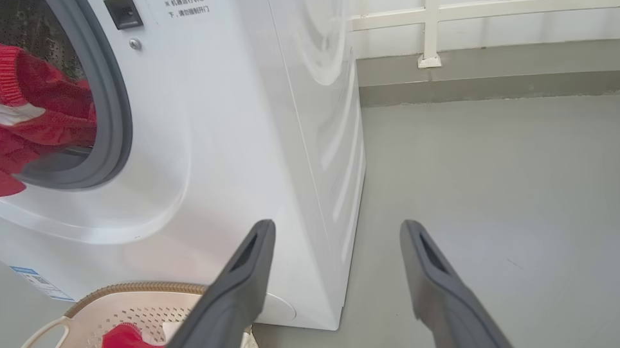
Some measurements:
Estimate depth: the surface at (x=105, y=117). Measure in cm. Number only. 28.3
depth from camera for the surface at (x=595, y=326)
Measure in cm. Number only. 38.2
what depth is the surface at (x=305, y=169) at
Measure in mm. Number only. 302
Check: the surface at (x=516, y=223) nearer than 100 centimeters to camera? yes
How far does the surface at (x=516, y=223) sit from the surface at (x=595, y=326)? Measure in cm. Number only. 19.4
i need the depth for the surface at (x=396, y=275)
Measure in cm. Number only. 51.0
